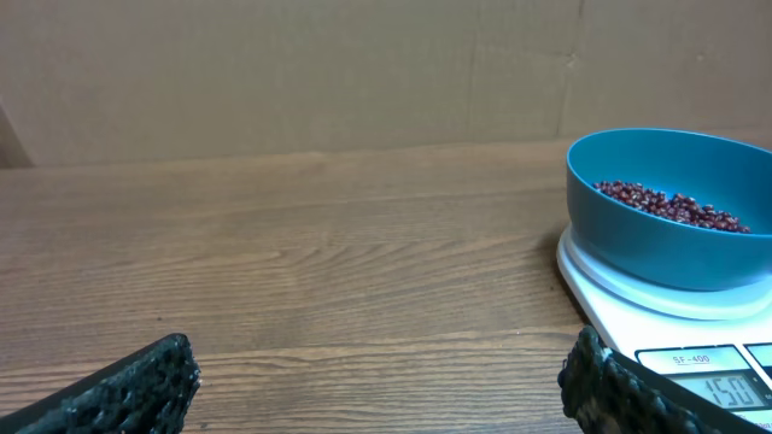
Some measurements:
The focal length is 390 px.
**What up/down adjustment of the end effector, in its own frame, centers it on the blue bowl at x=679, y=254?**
You'd move 5.6 cm down.

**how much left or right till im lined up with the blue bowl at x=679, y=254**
From here, 18.4 cm right.

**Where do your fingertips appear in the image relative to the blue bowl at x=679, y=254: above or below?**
In the image, the fingertips are below the blue bowl at x=679, y=254.

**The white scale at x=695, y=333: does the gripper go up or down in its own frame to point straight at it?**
The gripper should go down.

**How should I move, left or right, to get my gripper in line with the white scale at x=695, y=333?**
Right, judging by the image.

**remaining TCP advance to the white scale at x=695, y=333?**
13.3 cm forward.

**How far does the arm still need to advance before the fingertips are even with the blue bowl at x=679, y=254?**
13.9 cm.

